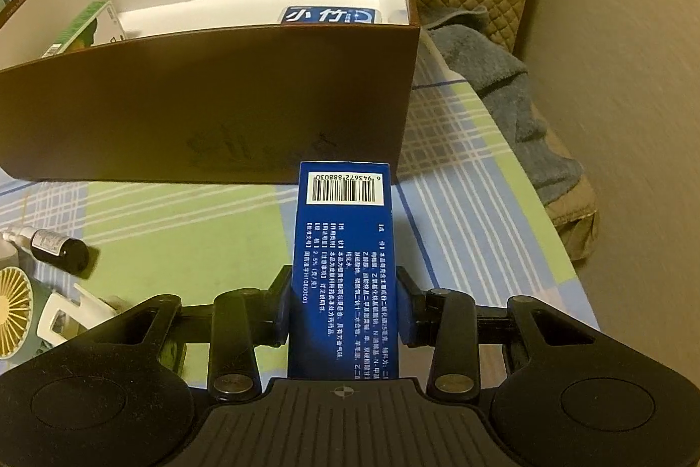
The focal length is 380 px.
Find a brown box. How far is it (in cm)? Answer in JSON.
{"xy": [219, 91], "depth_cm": 17.0}
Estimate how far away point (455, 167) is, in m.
0.245
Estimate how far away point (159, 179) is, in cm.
23.9
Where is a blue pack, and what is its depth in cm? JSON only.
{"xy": [342, 278], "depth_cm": 12.1}
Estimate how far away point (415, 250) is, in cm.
21.4
